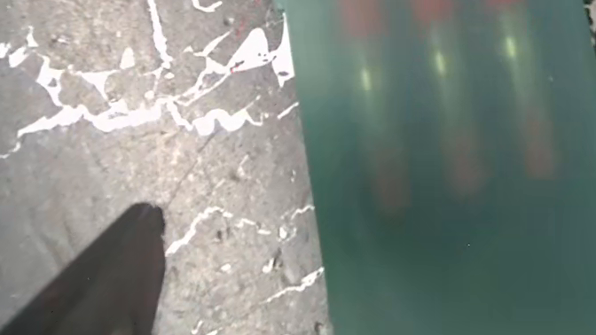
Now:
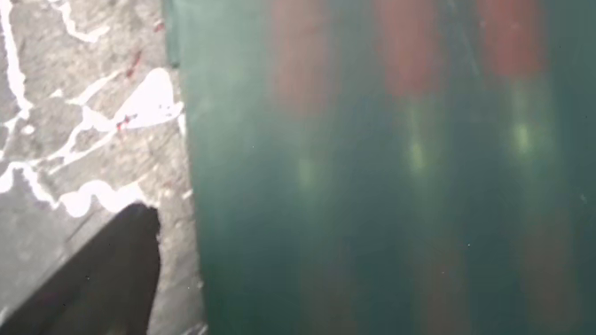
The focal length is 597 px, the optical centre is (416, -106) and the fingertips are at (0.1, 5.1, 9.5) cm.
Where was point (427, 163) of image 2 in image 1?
[446, 65]
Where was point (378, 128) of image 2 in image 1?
[412, 42]
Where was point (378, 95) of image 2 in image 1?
[411, 21]
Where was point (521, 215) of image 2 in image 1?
[512, 99]
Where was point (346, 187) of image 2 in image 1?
[393, 83]
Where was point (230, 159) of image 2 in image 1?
[316, 68]
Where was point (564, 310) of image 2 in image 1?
[545, 161]
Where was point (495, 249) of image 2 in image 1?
[495, 119]
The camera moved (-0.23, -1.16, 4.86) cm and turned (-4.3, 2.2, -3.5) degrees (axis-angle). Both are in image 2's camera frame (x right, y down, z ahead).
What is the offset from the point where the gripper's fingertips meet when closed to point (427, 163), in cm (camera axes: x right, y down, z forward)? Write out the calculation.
Same point in image 1: (446, 65)
Lens distortion: small
With the camera's turn undone = (446, 65) rotated by (4.3, -2.2, 3.5) degrees = (414, 18)
Shift in y = 18 - 163 = -145 px
Pixels from centre = 18 - (-106) = 124 px
Depth = (focal length · move down - pixels from centre · move ahead) / shift = (597 · (-1.16) - 124 · 4.86) / (-145) = (-692.52 - 602.64) / (-145) = -1295.16 / (-145) = 8.9 cm
Right of the camera ≈ 0.2 cm
Down from the camera ≈ 3.8 cm
From the fingertips = (right, down, depth) - fingertips = (0.2, 3.8, 8.9) - (0.1, 5.1, 9.5) = (0.1, -1.3, -0.6) cm
Between the fingers? maybe
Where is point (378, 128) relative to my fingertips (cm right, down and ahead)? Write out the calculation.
Same point in image 1: (412, 42)
Lens distortion: small
With the camera's turn undone = (412, 42) rotated by (4.3, -2.2, 3.5) degrees = (382, -6)
Shift in y = -6 - 128 = -134 px
Pixels from centre = -6 - (-106) = 100 px
Depth = (focal length · move down - pixels from centre · move ahead) / shift = (597 · (-1.16) - 100 · 4.86) / (-134) = (-692.52 - 486) / (-134) = -1178.52 / (-134) = 8.8 cm
Right of the camera ≈ -0.6 cm
Down from the camera ≈ 3.2 cm
From the fingertips = (right, down, depth) - fingertips = (-0.6, 3.2, 8.8) - (0.1, 5.1, 9.5) = (-0.7, -1.9, -0.7) cm
Between the fingers? no
